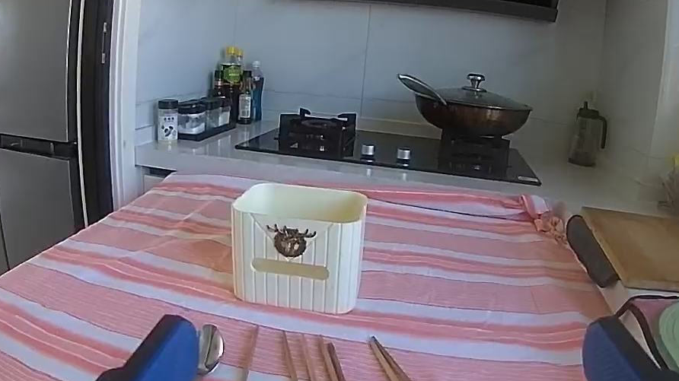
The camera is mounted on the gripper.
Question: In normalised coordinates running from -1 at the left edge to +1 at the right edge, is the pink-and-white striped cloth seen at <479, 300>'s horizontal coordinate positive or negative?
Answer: Positive.

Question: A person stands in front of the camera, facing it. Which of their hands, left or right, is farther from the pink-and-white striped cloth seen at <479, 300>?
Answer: Right.

